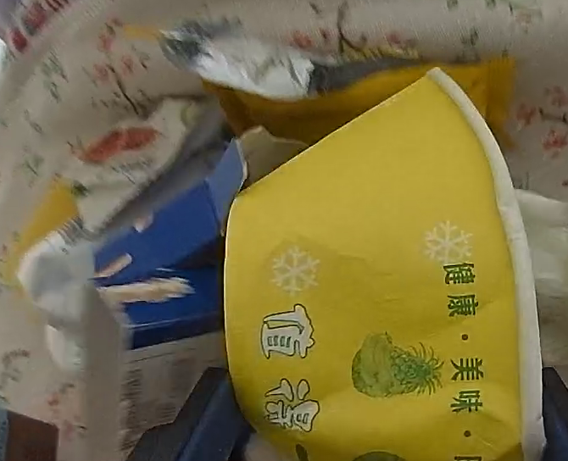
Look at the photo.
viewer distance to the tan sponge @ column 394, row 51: Not in frame
dark blue box position in the image: column 164, row 241
